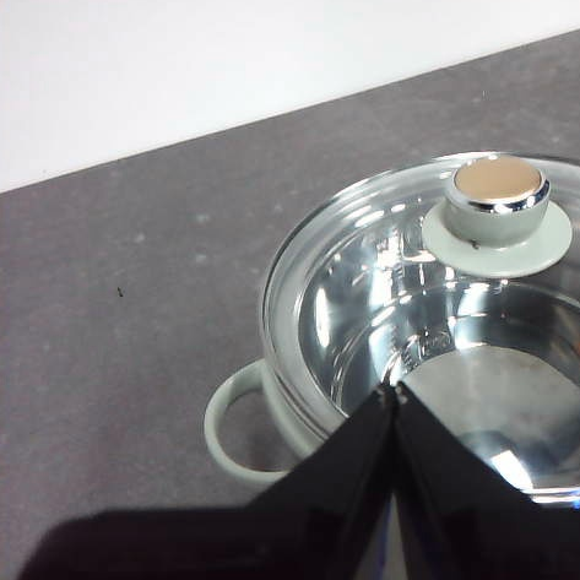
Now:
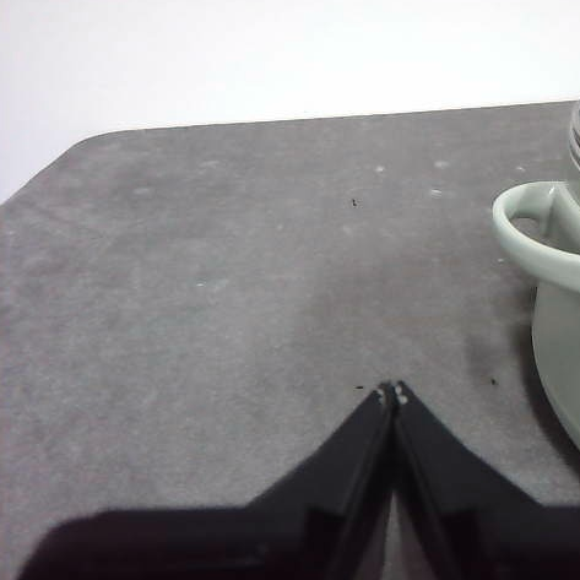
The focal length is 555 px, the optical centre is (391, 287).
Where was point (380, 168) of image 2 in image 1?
[141, 237]
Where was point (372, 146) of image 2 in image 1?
[128, 206]
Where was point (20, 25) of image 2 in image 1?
out of view
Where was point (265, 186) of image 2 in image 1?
[20, 293]
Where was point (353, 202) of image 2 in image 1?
[119, 292]
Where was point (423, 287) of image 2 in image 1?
[204, 385]
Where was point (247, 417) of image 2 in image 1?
out of view
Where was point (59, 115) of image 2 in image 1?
out of view
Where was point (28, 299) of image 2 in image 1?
out of view
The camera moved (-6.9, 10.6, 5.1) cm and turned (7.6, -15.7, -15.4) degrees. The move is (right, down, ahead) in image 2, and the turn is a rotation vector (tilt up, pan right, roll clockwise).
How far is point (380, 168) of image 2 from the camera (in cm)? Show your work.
Match in image 1: (141, 237)
Lens distortion: small
With the camera's turn undone = (141, 237) rotated by (-7.6, 15.7, 15.4) degrees = (318, 272)
Disparity in y = 272 - 168 = 104 px
Pixels from centre = 272 - 287 = -15 px
Depth = (focal length × move down - pixels from centre × move ahead) / disparity = (555 × 10.6 - (-15) × 5.1) / 104 = (5883 - (-76.5)) / 104 = 5959.5 / 104 = 57.3 cm
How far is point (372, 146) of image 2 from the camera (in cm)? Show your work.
Match in image 1: (128, 206)
Lens distortion: small
With the camera's turn undone = (128, 206) rotated by (-7.6, 15.7, 15.4) degrees = (316, 242)
Disparity in y = 242 - 146 = 96 px
Pixels from centre = 242 - 287 = -45 px
Depth = (focal length × move down - pixels from centre × move ahead) / disparity = (555 × 10.6 - (-45) × 5.1) / 96 = (5883 - (-229.5)) / 96 = 6112.5 / 96 = 63.7 cm
